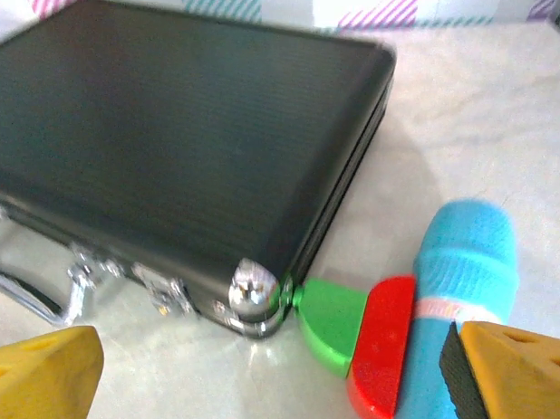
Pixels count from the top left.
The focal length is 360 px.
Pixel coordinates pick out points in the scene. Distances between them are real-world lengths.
How far apart, point to point, are the spot at pixel (x=468, y=19) and the spot at pixel (x=173, y=10)? It comes to 33.4 centimeters.
How far apart, point to point, are the spot at pixel (x=171, y=353) and the spot at pixel (x=82, y=211)? It comes to 8.5 centimeters.
How far apart, point to point, are the spot at pixel (x=28, y=331) and the spot at pixel (x=431, y=174)? It comes to 27.1 centimeters.
The spot at pixel (x=82, y=211) is how far from the camera? Roughly 16.5 centimeters from the viewpoint.
Give me the range from the camera to the spot at pixel (x=124, y=301). Depth: 20.3 centimeters.
Is it more than 96 centimeters from the camera to the spot at pixel (x=468, y=19)? No
